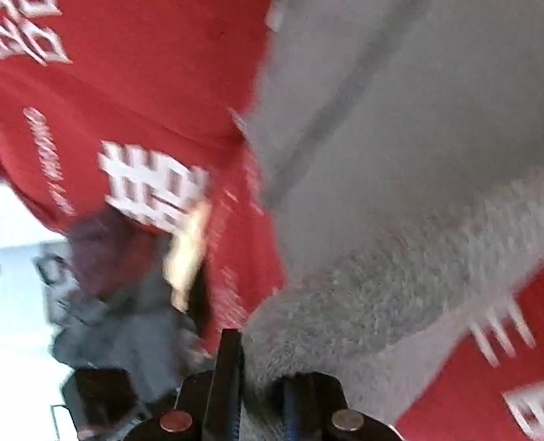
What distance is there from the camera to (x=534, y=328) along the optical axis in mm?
167

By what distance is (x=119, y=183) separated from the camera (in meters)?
0.92

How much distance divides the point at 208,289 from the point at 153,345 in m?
0.23

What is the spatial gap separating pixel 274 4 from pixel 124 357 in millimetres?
938

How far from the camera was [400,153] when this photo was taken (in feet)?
0.84

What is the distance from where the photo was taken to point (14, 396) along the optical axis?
247.0 cm

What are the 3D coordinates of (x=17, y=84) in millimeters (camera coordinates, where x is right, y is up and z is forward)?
(-459, 253, 609)

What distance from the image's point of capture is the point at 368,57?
0.29 metres

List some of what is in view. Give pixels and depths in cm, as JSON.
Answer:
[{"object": "garment", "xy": [453, 67], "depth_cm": 20.2}]

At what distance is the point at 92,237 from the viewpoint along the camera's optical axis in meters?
1.09

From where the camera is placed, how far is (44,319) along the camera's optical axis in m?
2.70

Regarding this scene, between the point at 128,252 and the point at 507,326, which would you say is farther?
the point at 128,252

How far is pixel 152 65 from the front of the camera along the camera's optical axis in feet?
1.78

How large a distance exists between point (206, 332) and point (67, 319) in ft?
1.41

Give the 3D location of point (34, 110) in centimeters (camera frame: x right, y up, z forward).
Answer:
(-46.2, 22.3, 68.3)

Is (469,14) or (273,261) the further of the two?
(273,261)

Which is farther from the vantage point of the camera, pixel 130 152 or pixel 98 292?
pixel 98 292

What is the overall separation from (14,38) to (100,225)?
2.168ft
